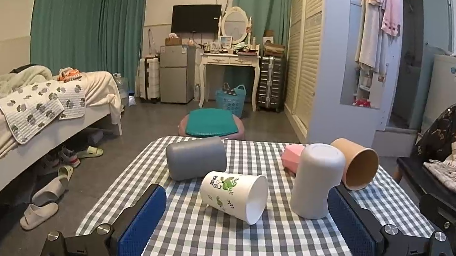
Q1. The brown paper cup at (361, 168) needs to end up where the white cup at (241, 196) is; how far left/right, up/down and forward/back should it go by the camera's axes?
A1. 24.2 cm to the left, 0.3 cm down, 12.3 cm back

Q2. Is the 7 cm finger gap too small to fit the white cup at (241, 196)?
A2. nope

